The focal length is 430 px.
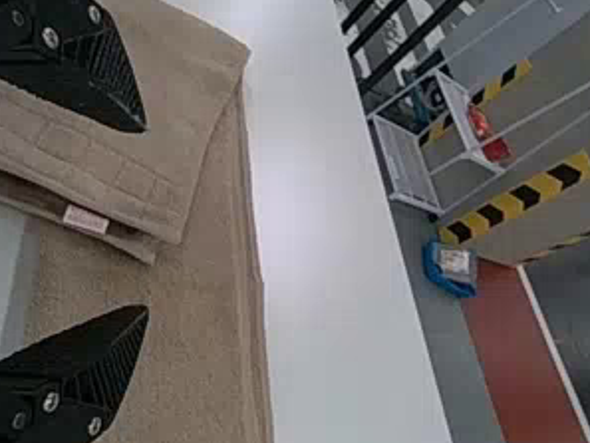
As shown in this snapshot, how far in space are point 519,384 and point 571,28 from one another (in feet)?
5.864

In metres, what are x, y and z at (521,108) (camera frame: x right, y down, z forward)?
(1.161, -0.580, 2.156)

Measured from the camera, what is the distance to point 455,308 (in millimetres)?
2159

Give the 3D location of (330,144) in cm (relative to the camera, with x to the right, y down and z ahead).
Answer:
(4.8, -10.4, 57.8)

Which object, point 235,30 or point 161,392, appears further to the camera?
point 235,30

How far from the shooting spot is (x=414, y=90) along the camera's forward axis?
9.024ft

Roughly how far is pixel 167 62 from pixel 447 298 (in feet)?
6.667

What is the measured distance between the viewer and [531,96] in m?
2.121

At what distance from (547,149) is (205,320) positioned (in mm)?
2106

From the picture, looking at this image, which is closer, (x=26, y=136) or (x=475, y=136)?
(x=26, y=136)

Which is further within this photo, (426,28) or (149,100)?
(426,28)

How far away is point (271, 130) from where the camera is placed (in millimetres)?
512

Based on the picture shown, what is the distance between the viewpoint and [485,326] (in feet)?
7.402

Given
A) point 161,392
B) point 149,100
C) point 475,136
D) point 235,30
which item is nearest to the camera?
point 161,392

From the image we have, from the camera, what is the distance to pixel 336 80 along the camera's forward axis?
0.674 meters

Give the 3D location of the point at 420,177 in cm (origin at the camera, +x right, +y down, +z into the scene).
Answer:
(69.9, -24.4, 238.4)

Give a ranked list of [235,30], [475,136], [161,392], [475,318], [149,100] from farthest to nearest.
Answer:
[475,318]
[475,136]
[235,30]
[149,100]
[161,392]

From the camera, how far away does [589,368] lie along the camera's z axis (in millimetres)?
2786

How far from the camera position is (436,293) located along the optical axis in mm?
2121

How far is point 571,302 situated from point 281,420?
3556 mm

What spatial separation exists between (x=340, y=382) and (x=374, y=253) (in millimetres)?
174

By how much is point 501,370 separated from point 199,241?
222.1 centimetres

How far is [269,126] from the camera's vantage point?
51.5cm
